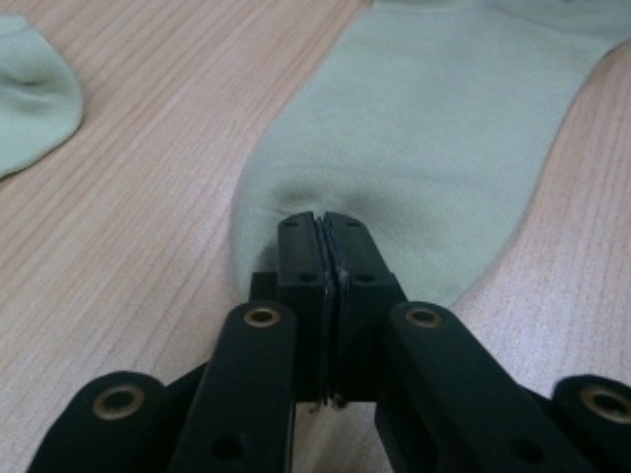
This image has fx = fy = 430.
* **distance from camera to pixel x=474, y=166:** 5.2 inches
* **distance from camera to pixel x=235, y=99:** 5.7 inches
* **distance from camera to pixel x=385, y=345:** 2.8 inches
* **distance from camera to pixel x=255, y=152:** 5.2 inches
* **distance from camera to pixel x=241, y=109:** 5.6 inches
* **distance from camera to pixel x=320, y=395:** 3.0 inches
